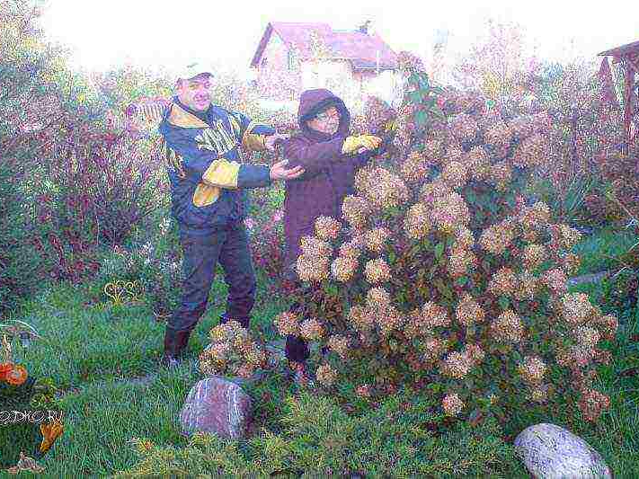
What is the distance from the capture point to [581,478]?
9.79 ft

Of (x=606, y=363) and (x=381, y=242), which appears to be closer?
(x=381, y=242)

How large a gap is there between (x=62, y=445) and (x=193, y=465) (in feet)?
2.83

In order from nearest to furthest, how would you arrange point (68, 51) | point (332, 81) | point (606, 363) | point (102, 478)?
1. point (102, 478)
2. point (606, 363)
3. point (68, 51)
4. point (332, 81)

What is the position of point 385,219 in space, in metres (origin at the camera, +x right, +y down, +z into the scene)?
(0.32, -0.10, 3.27)

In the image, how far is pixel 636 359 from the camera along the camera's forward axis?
4.21 meters

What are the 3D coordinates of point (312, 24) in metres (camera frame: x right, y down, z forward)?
(-0.45, -13.28, 41.69)

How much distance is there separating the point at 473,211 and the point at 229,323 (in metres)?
1.51

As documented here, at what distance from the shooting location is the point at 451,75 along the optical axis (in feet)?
71.3

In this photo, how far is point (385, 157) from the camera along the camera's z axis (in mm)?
3564

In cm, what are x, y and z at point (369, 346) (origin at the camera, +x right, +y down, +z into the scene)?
(24, 52, 328)

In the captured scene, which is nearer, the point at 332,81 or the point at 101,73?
the point at 332,81

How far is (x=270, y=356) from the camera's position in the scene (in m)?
4.14

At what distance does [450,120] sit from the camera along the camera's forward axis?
133 inches

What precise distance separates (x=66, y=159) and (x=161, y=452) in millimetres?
5691

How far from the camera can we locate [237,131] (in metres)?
4.53

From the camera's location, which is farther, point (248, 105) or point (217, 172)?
point (248, 105)

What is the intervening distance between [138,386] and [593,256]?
212 inches

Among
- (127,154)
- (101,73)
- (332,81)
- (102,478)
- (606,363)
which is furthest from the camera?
(101,73)

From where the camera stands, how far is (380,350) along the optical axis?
129 inches

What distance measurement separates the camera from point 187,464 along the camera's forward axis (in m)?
3.01

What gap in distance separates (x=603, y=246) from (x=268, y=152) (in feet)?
13.4

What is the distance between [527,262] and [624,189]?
657cm
